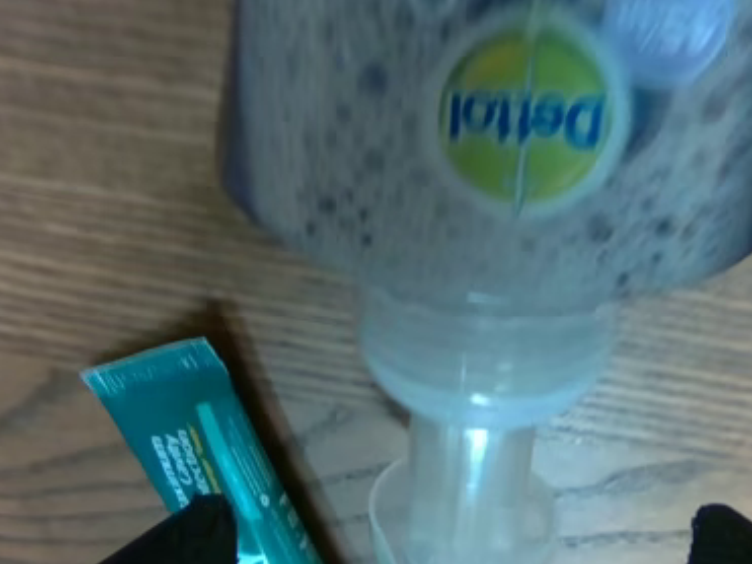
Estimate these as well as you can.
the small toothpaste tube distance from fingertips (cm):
7.4
